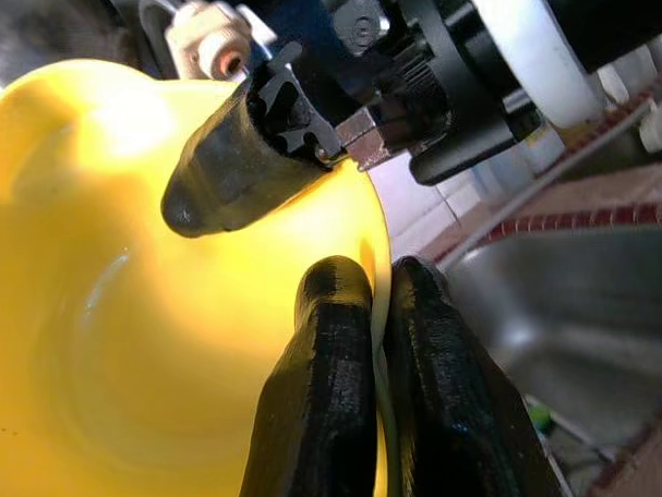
Prompt: Which sits closer to the camera, the point at (260, 416) or the point at (542, 227), in this frame? Answer in a sentence.
Response: Weighing the point at (260, 416) against the point at (542, 227) for camera distance, the nearer is the point at (260, 416).

Prompt: I'd like the distance from the camera to the point at (404, 225). Answer in a sentence.
Response: The image puts the point at (404, 225) at a depth of 23.9 in.

Prompt: closest to cam between the point at (368, 427) and the point at (413, 52)? Answer in a sentence.
Response: Comparing how far the point at (368, 427) and the point at (413, 52) are from the camera, the nearer is the point at (368, 427).

Prompt: Quick one: depth of the point at (193, 298)? Answer in a sentence.
Response: The distance from the camera to the point at (193, 298) is 5.9 in.

Prompt: From the point at (542, 227), how far is the point at (404, 225)? Answer in a sentence.
Response: As the crow flies, the point at (542, 227) to the point at (404, 225) is 7.8 in.

Prompt: Report the depth value at the point at (641, 486). Answer in a sentence.
Response: Seen from the camera, the point at (641, 486) lies at a depth of 6.2 in.

Prompt: Compute the norm of the vector from the point at (641, 486) to the point at (260, 416). Answer in a sentence.
Response: The segment joining the point at (641, 486) and the point at (260, 416) has a length of 6.7 in.

